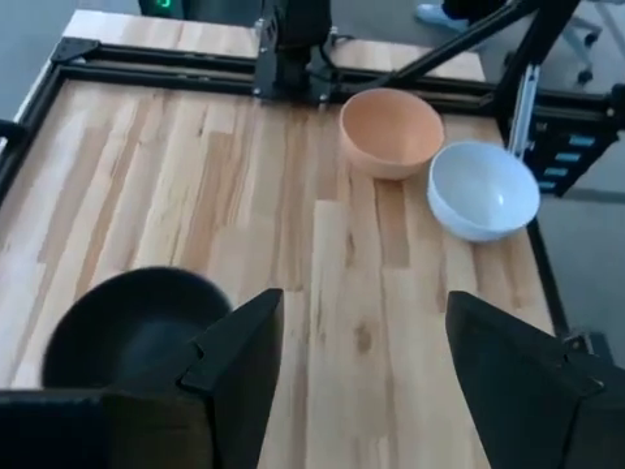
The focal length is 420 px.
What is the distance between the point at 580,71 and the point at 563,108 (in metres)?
2.040

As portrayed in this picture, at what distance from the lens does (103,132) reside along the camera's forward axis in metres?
0.640

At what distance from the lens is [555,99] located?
0.736 metres

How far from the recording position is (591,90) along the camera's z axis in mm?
2187

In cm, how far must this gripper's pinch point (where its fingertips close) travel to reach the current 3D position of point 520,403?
4.5

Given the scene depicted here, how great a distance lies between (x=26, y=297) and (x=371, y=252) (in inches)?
16.39

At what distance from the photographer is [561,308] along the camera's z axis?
1.768 ft

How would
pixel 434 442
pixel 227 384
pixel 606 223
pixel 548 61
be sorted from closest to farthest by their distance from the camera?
pixel 227 384 → pixel 434 442 → pixel 606 223 → pixel 548 61

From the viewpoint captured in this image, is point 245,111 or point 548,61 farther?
point 548,61

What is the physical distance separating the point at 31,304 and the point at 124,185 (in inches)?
7.36

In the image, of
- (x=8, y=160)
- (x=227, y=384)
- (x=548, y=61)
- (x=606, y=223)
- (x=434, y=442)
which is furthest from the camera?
(x=548, y=61)

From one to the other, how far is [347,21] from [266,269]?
2.223m

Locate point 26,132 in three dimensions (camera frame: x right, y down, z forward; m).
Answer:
(-0.401, -0.144, 0.611)

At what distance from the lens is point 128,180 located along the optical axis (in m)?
0.598

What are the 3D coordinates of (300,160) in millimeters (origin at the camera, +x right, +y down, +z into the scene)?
(-18, -111, 639)

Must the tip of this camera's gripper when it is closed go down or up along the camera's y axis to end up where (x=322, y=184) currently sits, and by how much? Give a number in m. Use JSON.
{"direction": "up", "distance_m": 0.093}

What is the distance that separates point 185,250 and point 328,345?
21.8 centimetres

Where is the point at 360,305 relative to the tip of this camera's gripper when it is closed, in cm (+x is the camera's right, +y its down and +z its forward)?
(4.4, 6.8, 41.4)

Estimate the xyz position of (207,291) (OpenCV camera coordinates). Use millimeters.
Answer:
(-92, 50, 377)

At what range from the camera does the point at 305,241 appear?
1.856ft

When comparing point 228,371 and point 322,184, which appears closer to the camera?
point 228,371

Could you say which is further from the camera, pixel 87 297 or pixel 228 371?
pixel 87 297

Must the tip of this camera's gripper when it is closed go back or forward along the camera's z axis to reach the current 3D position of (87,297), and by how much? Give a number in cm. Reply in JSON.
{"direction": "forward", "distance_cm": 24.2}

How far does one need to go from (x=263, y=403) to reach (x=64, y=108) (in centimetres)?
71.5

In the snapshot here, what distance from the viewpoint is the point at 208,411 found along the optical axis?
0.061m

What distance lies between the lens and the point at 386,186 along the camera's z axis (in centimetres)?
62.5

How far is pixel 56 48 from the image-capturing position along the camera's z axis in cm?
69.8
